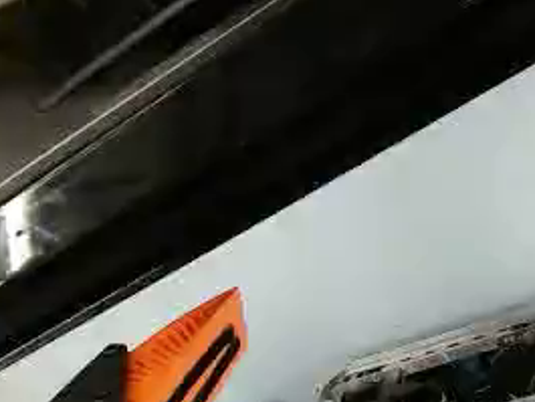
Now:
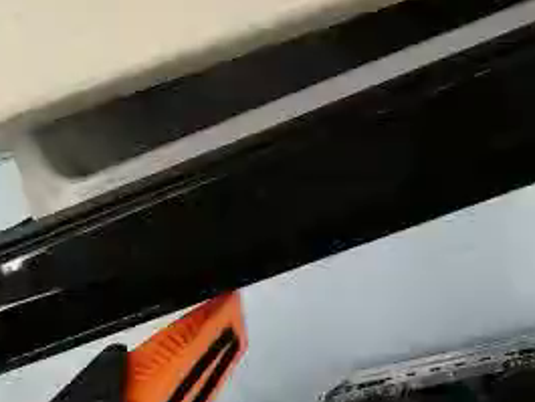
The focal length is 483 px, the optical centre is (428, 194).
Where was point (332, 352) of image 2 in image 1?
[327, 344]
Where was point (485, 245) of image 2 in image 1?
[467, 223]
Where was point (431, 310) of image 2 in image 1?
[420, 293]
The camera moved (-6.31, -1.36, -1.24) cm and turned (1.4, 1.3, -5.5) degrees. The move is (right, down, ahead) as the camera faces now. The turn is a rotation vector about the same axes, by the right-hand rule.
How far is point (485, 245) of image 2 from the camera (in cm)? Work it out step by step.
Same point in image 1: (467, 223)
Lens distortion: small
With the camera's turn undone = (467, 223) rotated by (-1.4, -1.3, 5.5) degrees = (453, 238)
Shift in x = 453 − 485 = -32 px
Pixels from centre = 453 − 428 = 25 px
Depth = (focal length × move right − pixels from centre × move ahead) ÷ shift = (483 × (-6.31) − 25 × (-1.24)) ÷ (-32) = (-3047.73 − (-31)) ÷ (-32) = -3016.73 ÷ (-32) = 94.3 cm
